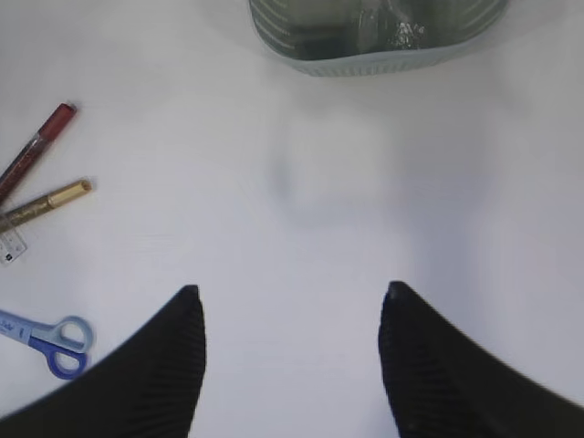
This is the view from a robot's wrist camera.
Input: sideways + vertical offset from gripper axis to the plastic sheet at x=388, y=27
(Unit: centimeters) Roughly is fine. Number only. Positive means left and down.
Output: [-8, -5]
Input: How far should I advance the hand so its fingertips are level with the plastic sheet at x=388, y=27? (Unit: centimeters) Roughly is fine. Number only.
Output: 24
